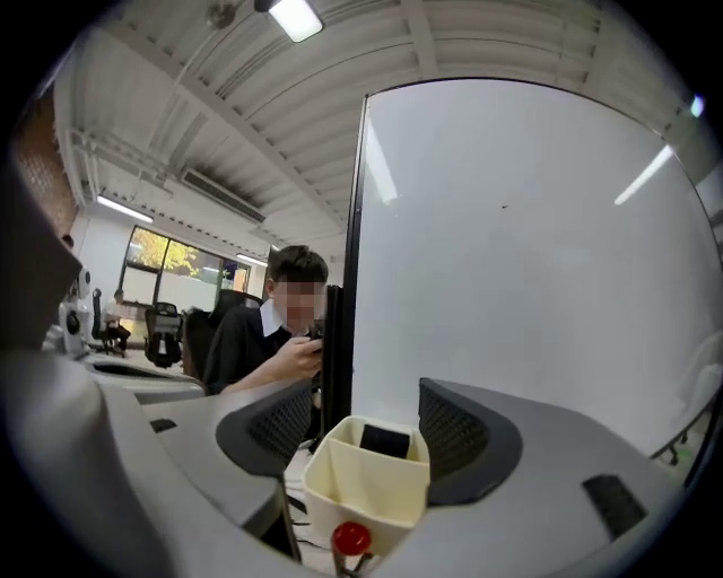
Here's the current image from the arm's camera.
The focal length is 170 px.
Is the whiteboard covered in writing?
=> No, it's almost blank.
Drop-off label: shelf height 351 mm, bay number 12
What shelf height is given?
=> The shelf height is 351 mm.
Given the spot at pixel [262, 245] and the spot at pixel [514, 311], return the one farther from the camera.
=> The spot at pixel [262, 245]
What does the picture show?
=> A fisheye view from a gripper shows a cream divided container, a large whiteboard, and a person in dark clothing holding a phone in an office-like room.
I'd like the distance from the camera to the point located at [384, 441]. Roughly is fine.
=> 15 cm
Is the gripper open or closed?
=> It's open.
